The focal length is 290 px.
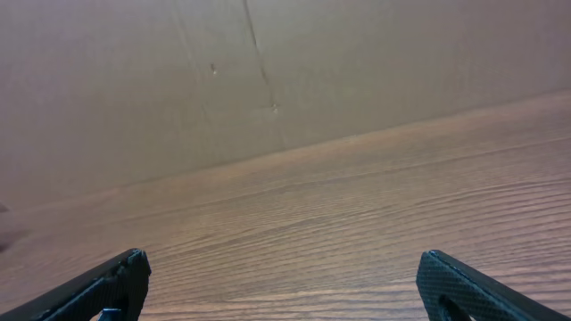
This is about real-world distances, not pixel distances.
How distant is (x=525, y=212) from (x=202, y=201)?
1.587ft

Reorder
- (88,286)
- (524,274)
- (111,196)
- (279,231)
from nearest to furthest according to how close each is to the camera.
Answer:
(88,286)
(524,274)
(279,231)
(111,196)

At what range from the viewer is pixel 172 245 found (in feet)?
1.482

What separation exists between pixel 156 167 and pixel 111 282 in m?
0.692

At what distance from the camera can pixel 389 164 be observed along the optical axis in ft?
1.595

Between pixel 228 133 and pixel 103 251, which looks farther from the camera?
pixel 228 133

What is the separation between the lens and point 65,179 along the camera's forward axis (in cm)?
75.7

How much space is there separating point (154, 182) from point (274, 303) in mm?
514

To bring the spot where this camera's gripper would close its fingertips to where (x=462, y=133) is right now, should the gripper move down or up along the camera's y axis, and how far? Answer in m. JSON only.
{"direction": "up", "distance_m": 0.081}

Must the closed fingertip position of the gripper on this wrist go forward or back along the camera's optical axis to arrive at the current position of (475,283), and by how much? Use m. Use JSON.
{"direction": "back", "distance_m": 0.026}

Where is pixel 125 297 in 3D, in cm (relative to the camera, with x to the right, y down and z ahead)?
(-4.5, 4.0, 8.2)

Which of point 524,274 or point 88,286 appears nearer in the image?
point 88,286

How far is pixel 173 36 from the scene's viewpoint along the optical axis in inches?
22.72

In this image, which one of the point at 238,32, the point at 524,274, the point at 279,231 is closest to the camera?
the point at 524,274

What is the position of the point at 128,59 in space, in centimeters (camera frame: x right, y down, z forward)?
(-32.3, -21.0, 60.3)

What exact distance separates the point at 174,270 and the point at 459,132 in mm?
520

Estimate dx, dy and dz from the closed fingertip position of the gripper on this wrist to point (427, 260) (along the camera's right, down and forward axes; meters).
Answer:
(0.046, -0.003, -0.004)

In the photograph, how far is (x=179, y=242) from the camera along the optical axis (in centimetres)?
45.1

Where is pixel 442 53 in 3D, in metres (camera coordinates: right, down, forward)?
(0.305, -0.202, 0.546)

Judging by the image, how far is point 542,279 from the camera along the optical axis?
251 millimetres

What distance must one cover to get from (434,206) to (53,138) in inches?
32.95

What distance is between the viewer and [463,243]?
306 millimetres

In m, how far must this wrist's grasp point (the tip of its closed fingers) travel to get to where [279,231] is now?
0.323

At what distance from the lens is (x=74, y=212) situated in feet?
2.225

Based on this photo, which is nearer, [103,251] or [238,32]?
[103,251]

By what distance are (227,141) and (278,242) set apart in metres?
0.338

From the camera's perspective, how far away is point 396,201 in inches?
15.56
